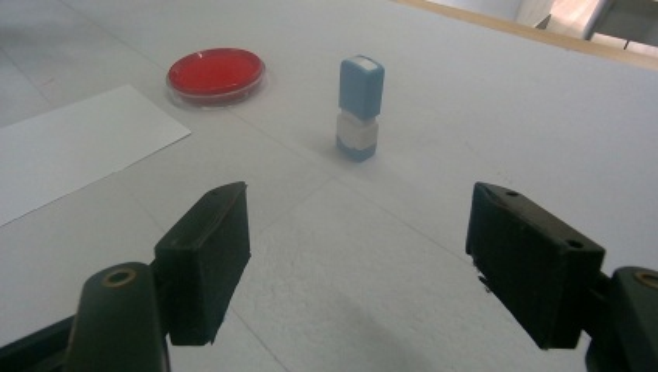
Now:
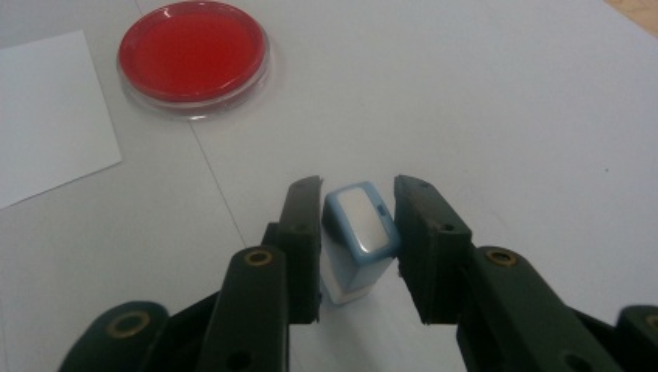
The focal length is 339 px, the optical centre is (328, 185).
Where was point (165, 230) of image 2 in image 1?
[236, 155]
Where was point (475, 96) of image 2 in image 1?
[396, 66]
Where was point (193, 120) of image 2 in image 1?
[227, 107]
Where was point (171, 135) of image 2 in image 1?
[217, 116]
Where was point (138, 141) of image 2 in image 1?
[196, 123]
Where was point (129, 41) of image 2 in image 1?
[174, 69]
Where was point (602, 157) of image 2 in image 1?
[478, 75]
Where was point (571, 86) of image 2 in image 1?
[447, 52]
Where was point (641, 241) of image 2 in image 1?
[513, 102]
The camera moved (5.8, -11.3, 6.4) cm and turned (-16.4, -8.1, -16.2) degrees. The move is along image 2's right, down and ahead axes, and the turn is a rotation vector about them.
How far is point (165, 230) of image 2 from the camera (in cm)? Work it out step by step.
Same point in image 1: (236, 155)
Lens distortion: small
With the camera's turn undone = (236, 155) rotated by (16.4, 8.1, 16.2) degrees = (307, 35)
Parallax in y = 35 - 230 = -195 px
Pixels from centre = 35 - 185 = -150 px
Depth = (focal length · move down - pixels from centre · move ahead) / parallax = (339 · (-11.3) - (-150) · 6.4) / (-195) = (-3830.7 - (-960)) / (-195) = -2870.7 / (-195) = 14.7 cm
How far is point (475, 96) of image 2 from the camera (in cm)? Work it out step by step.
Same point in image 1: (396, 66)
Lens distortion: small
With the camera's turn undone = (396, 66) rotated by (16.4, 8.1, 16.2) degrees = (516, -29)
Parallax in y = -29 - 96 = -125 px
Pixels from centre = -29 - 185 = -214 px
Depth = (focal length · move down - pixels from centre · move ahead) / parallax = (339 · (-11.3) - (-214) · 6.4) / (-125) = (-3830.7 - (-1369.6)) / (-125) = -2461.1 / (-125) = 19.7 cm
